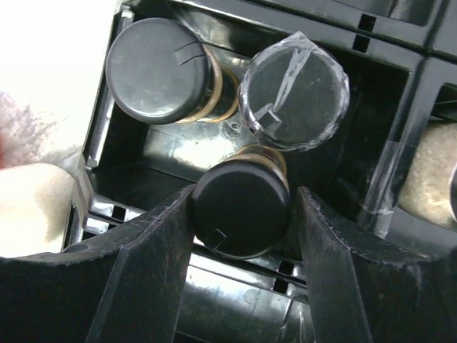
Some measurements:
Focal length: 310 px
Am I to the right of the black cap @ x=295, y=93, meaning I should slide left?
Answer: No.
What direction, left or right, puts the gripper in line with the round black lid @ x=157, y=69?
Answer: Left.
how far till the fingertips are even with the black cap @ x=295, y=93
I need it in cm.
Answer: 0.8 centimeters.
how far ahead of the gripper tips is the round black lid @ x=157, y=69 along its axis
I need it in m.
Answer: 0.018 meters.
